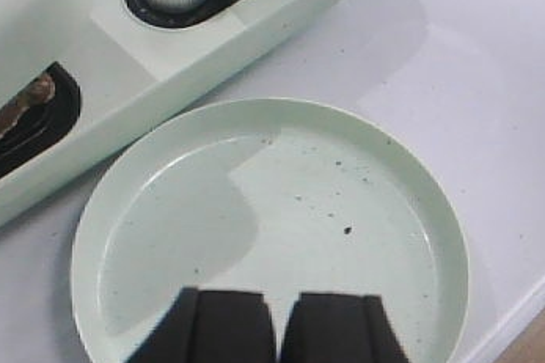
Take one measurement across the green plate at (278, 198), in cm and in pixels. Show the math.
Actual size: about 18.2 cm
Opposite edges: (77, 234), (463, 245)
Apparent size = sqrt((463 - 77)^2 + (245 - 234)^2) = 386 px
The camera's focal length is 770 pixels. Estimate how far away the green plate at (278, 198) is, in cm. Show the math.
Depth = focal length * actual size / apparent size = 770 * 18.2 / 386 = 36.3 cm
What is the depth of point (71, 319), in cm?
35.6
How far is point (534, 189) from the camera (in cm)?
40.8
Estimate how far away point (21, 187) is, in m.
0.336
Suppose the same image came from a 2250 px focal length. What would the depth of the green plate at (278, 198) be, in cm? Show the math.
Depth = focal length * actual size / apparent size = 2250 * 18.2 / 386 = 106.1 cm
